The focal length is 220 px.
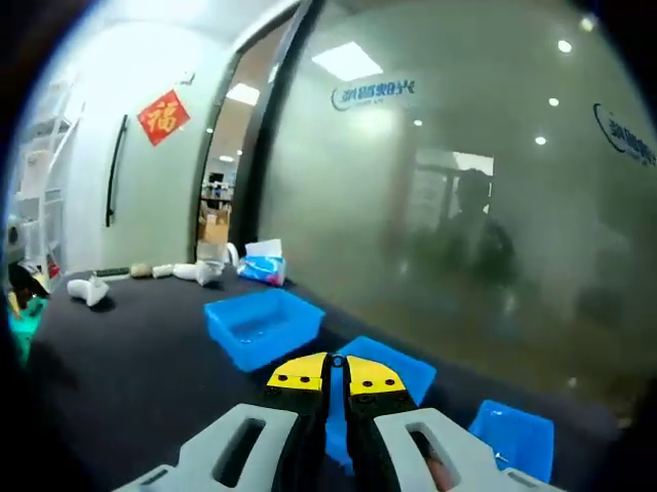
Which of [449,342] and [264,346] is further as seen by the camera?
[449,342]

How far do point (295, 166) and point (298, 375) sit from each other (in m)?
0.617

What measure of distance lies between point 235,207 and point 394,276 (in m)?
0.623

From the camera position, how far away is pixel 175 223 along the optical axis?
1254 millimetres

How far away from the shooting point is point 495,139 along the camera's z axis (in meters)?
0.268

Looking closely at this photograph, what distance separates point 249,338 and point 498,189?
48.2cm

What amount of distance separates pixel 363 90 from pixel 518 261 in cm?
51.0

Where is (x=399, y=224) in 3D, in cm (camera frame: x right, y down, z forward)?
(11.9, -5.5, 40.8)

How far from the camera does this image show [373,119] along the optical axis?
42.5 centimetres

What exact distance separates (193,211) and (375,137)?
147.3 centimetres

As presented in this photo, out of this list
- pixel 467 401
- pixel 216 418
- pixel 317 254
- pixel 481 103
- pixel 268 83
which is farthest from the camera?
pixel 268 83

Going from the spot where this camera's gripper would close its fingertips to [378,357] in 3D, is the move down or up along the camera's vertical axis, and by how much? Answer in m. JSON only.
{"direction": "down", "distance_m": 0.089}

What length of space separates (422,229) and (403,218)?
0.140ft

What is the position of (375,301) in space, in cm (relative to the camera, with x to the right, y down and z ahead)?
(7.8, 10.4, 45.4)

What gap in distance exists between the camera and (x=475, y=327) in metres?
0.316

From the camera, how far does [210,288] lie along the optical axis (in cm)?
44.4

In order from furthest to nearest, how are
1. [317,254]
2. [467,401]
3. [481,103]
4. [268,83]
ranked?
[268,83], [317,254], [481,103], [467,401]

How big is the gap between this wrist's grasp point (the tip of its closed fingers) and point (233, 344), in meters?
0.191

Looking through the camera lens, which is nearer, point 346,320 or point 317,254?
point 346,320

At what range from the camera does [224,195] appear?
4145mm

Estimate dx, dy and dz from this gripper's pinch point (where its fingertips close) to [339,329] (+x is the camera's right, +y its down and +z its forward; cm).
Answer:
(-1.0, 9.3, 27.9)

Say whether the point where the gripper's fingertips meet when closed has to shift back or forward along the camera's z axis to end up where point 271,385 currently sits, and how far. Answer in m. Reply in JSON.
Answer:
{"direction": "back", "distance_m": 0.057}

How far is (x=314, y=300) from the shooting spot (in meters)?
0.515

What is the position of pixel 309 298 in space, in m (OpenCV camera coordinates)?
(-0.071, 0.110, 0.518)

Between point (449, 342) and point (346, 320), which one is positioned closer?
point (449, 342)

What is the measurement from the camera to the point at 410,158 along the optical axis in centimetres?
38.2

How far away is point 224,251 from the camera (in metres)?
0.563
